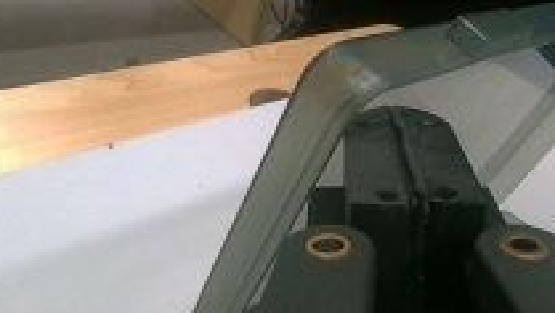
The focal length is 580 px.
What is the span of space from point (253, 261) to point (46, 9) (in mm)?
1966

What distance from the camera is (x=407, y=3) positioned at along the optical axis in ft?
4.093

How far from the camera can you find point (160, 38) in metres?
1.905

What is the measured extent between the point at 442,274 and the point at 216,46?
192.0cm

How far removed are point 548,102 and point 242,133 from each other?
0.683ft

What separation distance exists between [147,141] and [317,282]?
290 mm

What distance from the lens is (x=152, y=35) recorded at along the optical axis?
1915 mm

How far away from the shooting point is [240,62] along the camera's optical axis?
0.488m

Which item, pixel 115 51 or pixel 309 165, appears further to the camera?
pixel 115 51

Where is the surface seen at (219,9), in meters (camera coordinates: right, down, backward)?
(-0.201, -0.522, -2.062)

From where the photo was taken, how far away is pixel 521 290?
0.196ft

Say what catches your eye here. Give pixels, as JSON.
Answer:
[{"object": "lid", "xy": [513, 83]}]

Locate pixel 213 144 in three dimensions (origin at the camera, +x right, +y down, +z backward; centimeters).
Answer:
(-3.7, -0.7, -35.4)

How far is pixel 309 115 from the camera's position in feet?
0.339

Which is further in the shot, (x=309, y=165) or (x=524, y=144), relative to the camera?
(x=524, y=144)

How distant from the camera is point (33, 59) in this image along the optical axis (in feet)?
5.432

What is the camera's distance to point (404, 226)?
75 mm

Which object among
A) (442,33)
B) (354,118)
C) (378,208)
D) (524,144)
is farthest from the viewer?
(524,144)
